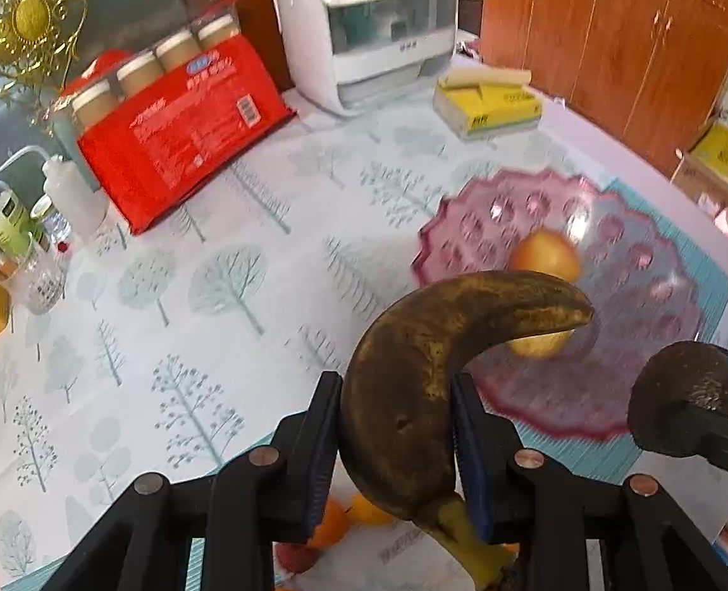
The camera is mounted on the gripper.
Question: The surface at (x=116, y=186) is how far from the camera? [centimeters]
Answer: 39.5 cm

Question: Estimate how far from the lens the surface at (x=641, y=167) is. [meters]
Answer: 0.459 m

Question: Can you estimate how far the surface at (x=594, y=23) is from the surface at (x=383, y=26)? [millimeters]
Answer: 1589 mm

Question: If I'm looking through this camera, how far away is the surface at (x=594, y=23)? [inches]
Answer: 49.1 in

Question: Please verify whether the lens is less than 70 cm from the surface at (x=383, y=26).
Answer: yes

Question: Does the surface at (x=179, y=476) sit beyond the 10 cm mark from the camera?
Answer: yes

